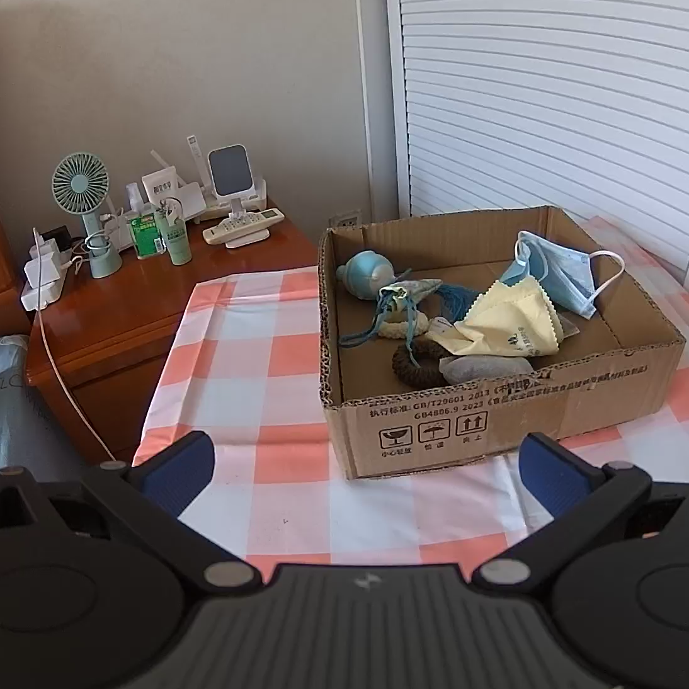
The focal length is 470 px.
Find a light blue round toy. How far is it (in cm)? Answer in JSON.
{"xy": [366, 274], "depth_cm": 42.8}
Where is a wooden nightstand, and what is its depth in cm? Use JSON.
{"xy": [121, 312], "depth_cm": 61.4}
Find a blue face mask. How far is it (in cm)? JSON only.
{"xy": [555, 274], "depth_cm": 40.6}
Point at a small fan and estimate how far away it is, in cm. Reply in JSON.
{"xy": [83, 186], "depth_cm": 64.0}
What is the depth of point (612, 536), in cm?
7.2
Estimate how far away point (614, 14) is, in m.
0.432
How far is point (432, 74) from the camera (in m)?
0.831
